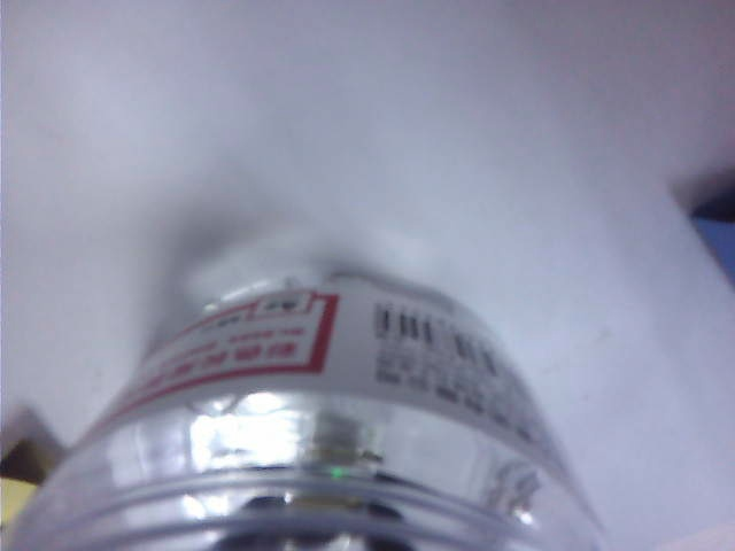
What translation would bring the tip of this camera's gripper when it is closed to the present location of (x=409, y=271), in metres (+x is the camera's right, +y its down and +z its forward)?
(0.016, -0.039, 0.013)

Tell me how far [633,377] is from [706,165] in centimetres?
4.7

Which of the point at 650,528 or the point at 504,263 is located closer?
the point at 504,263

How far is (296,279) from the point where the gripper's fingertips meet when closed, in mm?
41

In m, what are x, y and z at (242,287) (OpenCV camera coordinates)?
(-0.028, 0.002, 0.110)

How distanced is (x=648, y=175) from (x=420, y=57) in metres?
0.049

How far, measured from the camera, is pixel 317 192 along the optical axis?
0.102 metres

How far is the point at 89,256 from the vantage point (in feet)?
0.355

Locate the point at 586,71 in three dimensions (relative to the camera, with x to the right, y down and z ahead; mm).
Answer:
(37, -37, 94)

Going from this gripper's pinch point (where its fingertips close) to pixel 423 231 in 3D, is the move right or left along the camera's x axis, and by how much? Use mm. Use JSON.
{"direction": "right", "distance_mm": 19}

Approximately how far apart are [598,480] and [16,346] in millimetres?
139

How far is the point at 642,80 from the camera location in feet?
0.308

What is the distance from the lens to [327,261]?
10.8cm

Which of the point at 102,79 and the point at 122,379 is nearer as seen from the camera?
the point at 102,79

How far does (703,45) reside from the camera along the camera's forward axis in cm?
9.2

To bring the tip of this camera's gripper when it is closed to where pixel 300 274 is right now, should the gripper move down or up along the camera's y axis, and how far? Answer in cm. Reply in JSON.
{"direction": "up", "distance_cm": 3.8}

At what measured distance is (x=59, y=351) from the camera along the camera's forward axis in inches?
4.60

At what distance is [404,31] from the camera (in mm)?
92

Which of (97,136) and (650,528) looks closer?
(97,136)

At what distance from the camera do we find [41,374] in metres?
0.119

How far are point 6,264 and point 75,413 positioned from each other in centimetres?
3.8

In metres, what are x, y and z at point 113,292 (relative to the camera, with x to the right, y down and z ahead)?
(-0.056, 0.003, 0.111)

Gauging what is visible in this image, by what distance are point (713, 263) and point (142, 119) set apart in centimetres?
11.6

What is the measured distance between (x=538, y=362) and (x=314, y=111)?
2.80 inches

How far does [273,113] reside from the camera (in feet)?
0.318
